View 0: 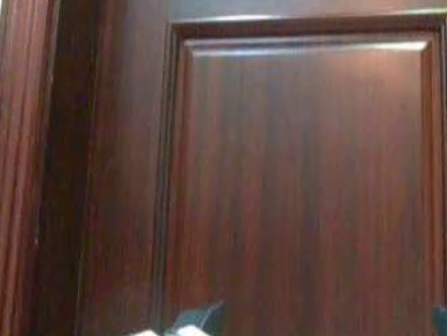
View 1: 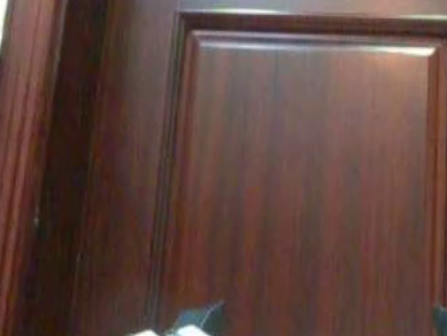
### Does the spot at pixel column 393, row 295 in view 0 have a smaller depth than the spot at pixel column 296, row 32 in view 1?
yep

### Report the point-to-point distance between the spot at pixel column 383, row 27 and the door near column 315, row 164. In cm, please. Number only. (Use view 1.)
18.6

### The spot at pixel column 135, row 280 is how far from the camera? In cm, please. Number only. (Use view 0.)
67.3

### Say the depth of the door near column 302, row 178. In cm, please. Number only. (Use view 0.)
62.0

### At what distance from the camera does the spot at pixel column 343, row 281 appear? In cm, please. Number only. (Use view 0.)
58.1

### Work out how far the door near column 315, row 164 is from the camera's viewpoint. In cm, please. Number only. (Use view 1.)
61.3

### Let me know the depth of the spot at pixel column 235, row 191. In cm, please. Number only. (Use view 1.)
64.4

